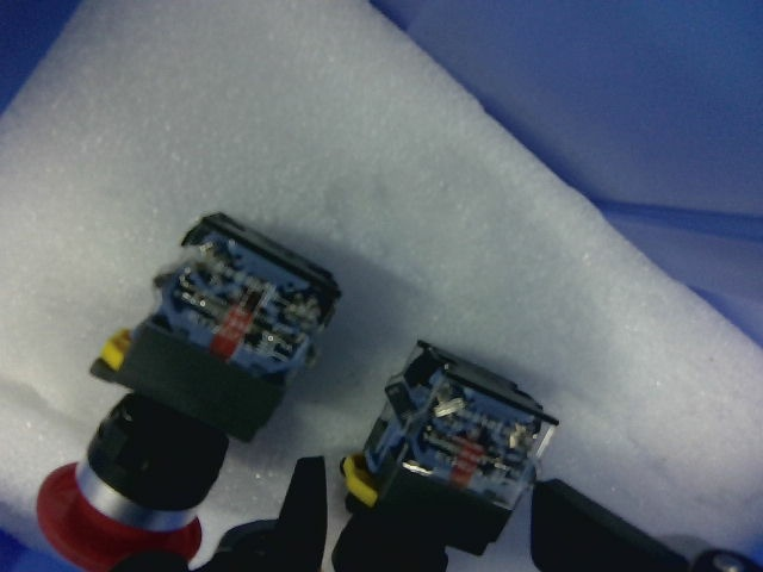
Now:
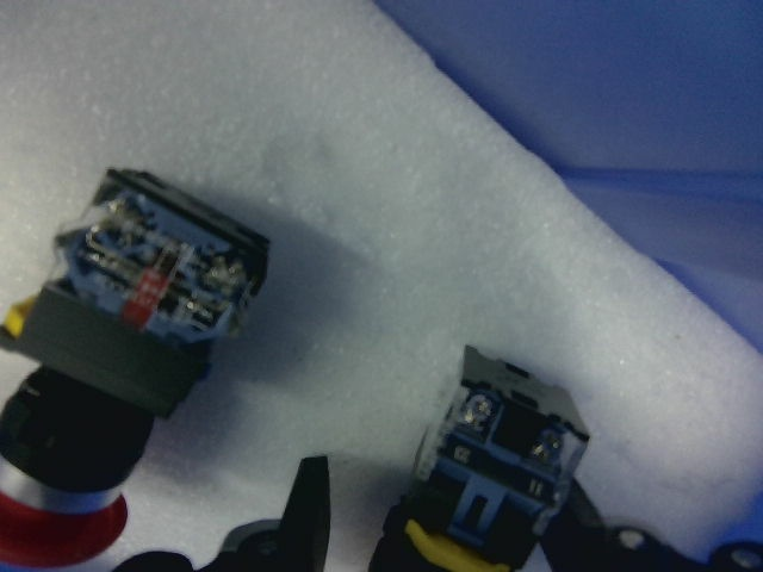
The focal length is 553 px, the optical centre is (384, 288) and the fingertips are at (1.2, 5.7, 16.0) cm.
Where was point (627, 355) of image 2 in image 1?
[663, 377]
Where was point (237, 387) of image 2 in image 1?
[299, 409]
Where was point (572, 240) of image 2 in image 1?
[611, 269]
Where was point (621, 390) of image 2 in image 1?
[658, 410]
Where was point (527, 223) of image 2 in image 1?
[569, 253]
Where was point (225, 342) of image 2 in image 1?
[302, 371]
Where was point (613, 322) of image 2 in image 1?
[650, 346]
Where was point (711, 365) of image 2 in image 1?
[743, 385]
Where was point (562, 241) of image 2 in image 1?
[601, 270]
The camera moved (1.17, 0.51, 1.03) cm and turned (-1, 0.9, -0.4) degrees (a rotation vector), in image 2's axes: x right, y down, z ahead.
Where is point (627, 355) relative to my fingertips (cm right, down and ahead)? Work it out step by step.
Same point in image 1: (663, 377)
Lens distortion: small
Corrected for the turn = (663, 377) rotated by (1, -0.9, 0.4) degrees = (651, 368)
Parallax in x = 651 - 627 = 24 px
Pixels from centre = 651 - 384 = 267 px
Depth = (focal length * move right - pixels from centre * move ahead) / parallax = (553 * 1.17 - 267 * 1.03) / 24 = (647.01 - 275.01) / 24 = 372 / 24 = 15.5 cm
Right of the camera = (x - centre x) * depth / focal length = (627 - 384) * 15.5 / 553 = 6.8 cm
Down from the camera = (y - centre y) * depth / focal length = (355 - 288) * 15.5 / 553 = 1.9 cm
From the fingertips = (right, down, depth) - fingertips = (6.8, 1.9, 15.5) - (1.2, 5.7, 16.0) = (5.6, -3.8, -0.5) cm
Between the fingers? no
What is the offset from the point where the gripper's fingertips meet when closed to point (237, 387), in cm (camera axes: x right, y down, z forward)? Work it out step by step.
Same point in image 1: (299, 409)
Lens distortion: small
Corrected for the turn = (299, 409) rotated by (1, -0.9, 0.4) degrees = (290, 399)
Parallax in x = 290 - 237 = 53 px
Pixels from centre = 290 - 384 = -94 px
Depth = (focal length * move right - pixels from centre * move ahead) / parallax = (553 * 1.17 - (-94) * 1.03) / 53 = (647.01 - (-96.82)) / 53 = 743.83 / 53 = 14.0 cm
Right of the camera = (x - centre x) * depth / focal length = (237 - 384) * 14.0 / 553 = -3.7 cm
Down from the camera = (y - centre y) * depth / focal length = (387 - 288) * 14.0 / 553 = 2.5 cm
From the fingertips = (right, down, depth) - fingertips = (-3.7, 2.5, 14.0) - (1.2, 5.7, 16.0) = (-4.9, -3.2, -2.0) cm
Between the fingers? no
